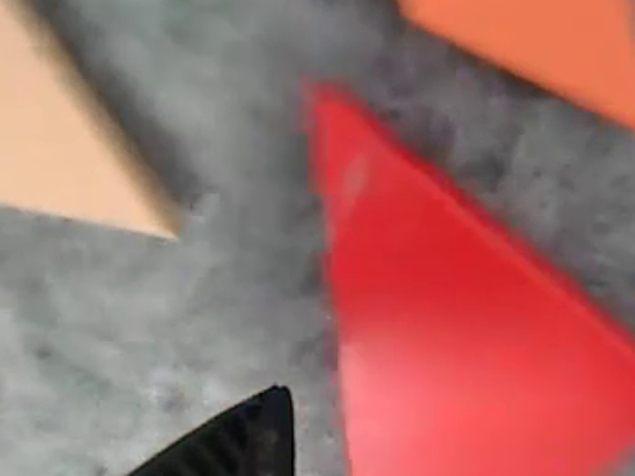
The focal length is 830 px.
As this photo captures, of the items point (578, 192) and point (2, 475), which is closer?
point (578, 192)

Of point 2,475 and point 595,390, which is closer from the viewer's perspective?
point 595,390

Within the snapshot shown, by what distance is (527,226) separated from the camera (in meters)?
0.118

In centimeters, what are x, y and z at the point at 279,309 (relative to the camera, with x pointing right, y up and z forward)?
(-0.6, -1.1, 12.6)

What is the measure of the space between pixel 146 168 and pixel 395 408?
1.94 inches

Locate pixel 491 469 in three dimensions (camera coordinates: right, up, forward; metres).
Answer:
(0.026, -0.034, 0.120)

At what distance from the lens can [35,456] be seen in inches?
5.43

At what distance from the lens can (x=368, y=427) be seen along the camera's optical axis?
12.0cm

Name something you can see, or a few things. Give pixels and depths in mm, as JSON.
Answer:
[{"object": "plain wood triangle", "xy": [24, 119], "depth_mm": 110}, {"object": "red triangle", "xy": [467, 355], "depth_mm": 115}]

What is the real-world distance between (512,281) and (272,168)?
1.45 inches

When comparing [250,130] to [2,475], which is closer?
[250,130]

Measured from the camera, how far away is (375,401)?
0.118 m

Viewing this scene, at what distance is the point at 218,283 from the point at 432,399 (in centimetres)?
3.6

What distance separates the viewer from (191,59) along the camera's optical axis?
0.114 meters

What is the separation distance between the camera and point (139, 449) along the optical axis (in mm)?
136

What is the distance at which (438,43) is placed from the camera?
0.111 metres

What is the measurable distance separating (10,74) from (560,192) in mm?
75

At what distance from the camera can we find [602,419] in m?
0.116
